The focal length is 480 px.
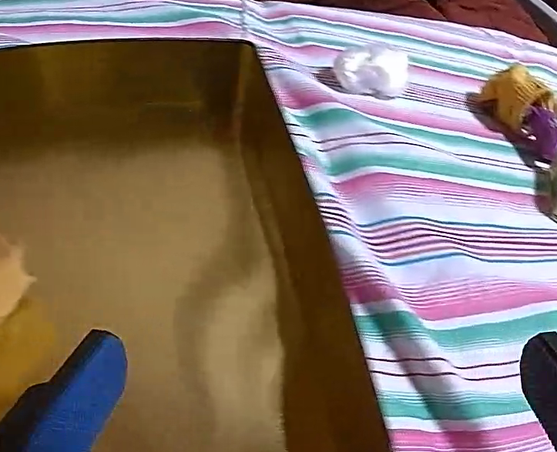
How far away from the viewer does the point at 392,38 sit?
0.469m

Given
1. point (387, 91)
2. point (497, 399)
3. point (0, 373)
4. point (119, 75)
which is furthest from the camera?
point (387, 91)

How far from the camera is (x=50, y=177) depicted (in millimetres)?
261

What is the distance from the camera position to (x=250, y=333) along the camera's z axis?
220 millimetres

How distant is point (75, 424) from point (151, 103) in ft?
0.866

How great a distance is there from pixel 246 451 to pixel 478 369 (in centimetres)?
12.1

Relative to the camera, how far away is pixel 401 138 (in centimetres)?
32.8

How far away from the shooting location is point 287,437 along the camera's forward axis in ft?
0.617

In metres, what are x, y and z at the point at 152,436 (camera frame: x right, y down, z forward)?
(-0.053, 0.088, 0.179)

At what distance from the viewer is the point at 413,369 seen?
0.702 ft

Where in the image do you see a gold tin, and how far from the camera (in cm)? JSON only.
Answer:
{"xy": [303, 212], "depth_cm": 21.9}

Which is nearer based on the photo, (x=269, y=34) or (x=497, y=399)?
(x=497, y=399)

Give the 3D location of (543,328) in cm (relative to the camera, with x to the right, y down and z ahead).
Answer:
(15.0, 6.1, 23.6)

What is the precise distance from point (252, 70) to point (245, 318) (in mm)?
159

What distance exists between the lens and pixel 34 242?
9.05 inches

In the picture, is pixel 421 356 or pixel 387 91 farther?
pixel 387 91

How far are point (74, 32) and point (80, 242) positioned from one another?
0.789ft

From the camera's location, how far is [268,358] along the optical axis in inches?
8.35
